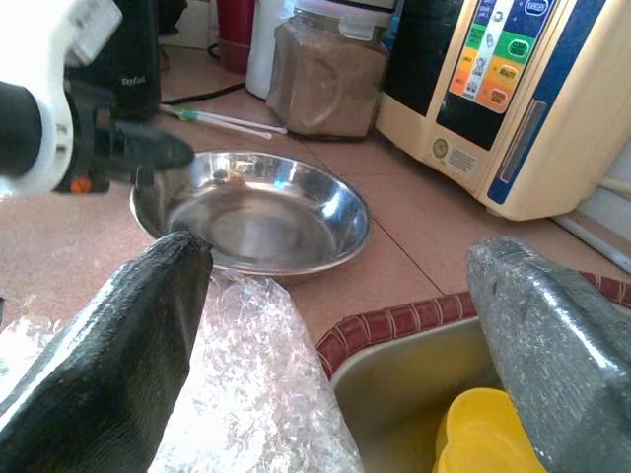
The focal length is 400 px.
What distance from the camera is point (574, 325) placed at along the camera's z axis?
0.206ft

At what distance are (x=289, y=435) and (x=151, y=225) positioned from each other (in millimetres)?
165

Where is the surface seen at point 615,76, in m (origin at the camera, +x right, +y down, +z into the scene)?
(0.225, -0.116, 0.296)

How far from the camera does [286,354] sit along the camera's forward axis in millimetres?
157

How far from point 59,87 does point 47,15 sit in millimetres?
34

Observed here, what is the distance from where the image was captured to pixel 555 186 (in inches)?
13.59

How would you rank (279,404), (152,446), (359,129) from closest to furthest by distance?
1. (152,446)
2. (279,404)
3. (359,129)

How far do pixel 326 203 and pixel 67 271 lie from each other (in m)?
0.195

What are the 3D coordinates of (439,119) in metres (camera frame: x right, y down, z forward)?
(0.123, -0.112, 0.395)

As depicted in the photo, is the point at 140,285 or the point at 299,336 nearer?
the point at 140,285

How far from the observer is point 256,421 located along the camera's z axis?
0.451ft

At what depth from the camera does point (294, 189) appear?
34.7 centimetres

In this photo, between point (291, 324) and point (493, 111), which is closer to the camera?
point (291, 324)

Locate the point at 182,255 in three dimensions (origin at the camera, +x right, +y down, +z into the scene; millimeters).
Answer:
(-29, 5, 84)

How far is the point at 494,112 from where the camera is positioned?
1.119 feet

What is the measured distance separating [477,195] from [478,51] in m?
0.128

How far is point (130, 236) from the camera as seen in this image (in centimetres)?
27.4

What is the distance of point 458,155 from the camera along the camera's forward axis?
380mm

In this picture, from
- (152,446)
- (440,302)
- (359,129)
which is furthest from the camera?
(359,129)

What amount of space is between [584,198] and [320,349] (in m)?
0.344

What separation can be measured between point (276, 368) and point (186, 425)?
38mm

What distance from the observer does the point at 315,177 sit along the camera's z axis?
0.345 metres

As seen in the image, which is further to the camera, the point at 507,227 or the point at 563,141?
the point at 507,227
